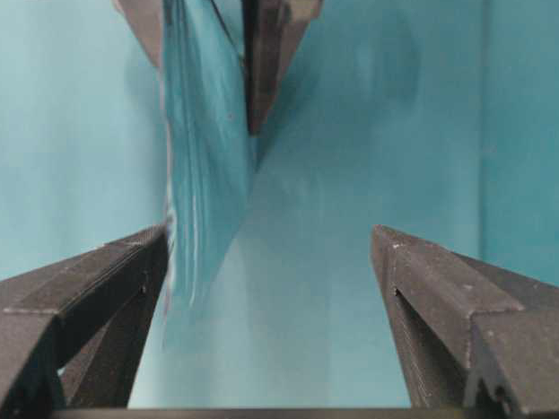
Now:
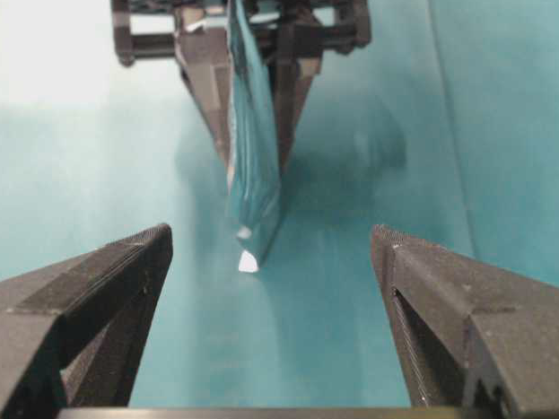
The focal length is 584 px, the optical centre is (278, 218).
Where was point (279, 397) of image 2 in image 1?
[249, 360]
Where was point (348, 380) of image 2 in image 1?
[323, 344]
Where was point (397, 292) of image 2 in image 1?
on the gripper
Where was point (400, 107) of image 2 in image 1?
[420, 11]
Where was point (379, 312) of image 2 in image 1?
[364, 273]
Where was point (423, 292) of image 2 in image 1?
on the gripper
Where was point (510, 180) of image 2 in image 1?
[537, 118]
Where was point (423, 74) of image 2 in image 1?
out of view
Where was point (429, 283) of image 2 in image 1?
on the gripper
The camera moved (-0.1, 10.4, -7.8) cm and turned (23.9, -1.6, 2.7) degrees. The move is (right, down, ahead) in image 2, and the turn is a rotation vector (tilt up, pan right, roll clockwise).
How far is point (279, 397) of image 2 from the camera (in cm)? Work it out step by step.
Same point in image 1: (249, 360)
Lens distortion: small
Without the rotation = (249, 360) rotated by (-23.9, 1.6, -2.7) degrees = (276, 668)
Parallax in y = 668 - 397 = 271 px
Pixels from centre = 668 - 218 = 450 px
Depth = (focal length · move down - pixels from centre · move ahead) / parallax = (584 · 10.4 - 450 · (-7.8)) / 271 = (6073.6 - (-3510)) / 271 = 9583.6 / 271 = 35.4 cm
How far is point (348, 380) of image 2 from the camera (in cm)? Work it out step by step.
Same point in image 1: (323, 344)
Lens distortion: small
Without the rotation = (323, 344) rotated by (-23.9, 1.6, -2.7) degrees = (365, 641)
Parallax in y = 641 - 380 = 261 px
Pixels from centre = 641 - 218 = 423 px
Depth = (focal length · move down - pixels from centre · move ahead) / parallax = (584 · 10.4 - 423 · (-7.8)) / 261 = (6073.6 - (-3299.4)) / 261 = 9373 / 261 = 35.9 cm
